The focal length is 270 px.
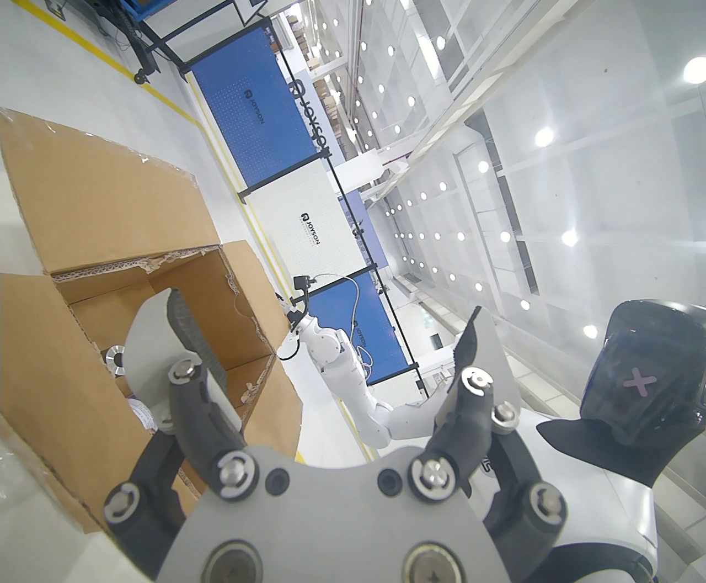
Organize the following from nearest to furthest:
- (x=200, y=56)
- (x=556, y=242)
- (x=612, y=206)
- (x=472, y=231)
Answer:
(x=200, y=56), (x=612, y=206), (x=556, y=242), (x=472, y=231)

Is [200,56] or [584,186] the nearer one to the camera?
[200,56]

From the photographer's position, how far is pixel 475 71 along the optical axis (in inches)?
156.39

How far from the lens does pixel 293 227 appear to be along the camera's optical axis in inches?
123.70

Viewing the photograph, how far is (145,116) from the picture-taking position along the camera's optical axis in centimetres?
179.7

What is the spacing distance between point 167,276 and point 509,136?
5851 mm

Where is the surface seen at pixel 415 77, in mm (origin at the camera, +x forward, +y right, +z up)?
(5006, 1533, 4338)

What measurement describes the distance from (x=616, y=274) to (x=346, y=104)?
273.57 inches

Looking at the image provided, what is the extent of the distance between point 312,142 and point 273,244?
123.0 cm

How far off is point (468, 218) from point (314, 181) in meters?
4.398

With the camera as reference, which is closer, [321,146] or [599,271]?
[321,146]

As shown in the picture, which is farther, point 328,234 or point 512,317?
point 512,317

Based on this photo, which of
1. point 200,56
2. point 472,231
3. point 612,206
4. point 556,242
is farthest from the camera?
point 472,231

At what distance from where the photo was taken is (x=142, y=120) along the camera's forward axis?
1744 millimetres

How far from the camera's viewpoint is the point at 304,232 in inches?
123.54

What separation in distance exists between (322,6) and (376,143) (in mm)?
3102

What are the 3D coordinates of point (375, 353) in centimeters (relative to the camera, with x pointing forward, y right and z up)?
(354.5, 51.4, -75.7)

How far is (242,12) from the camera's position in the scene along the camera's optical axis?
2.120 m

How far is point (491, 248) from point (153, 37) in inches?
253.21

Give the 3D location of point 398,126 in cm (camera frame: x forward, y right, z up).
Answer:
(653.1, 154.2, 430.5)

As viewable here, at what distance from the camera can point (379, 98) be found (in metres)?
6.603

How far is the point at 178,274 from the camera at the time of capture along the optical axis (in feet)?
1.539

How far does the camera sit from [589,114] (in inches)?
127.01
